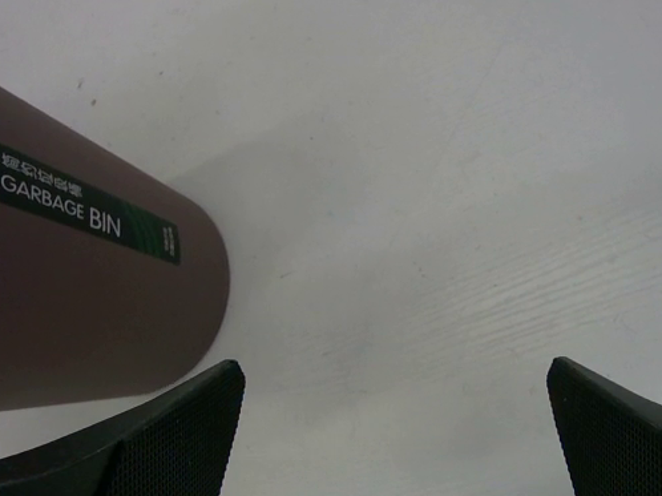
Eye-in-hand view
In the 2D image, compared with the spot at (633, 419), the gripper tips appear higher.
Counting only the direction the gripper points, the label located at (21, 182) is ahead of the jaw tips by 96 millimetres.
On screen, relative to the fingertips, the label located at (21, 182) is higher.
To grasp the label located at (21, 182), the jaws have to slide left.
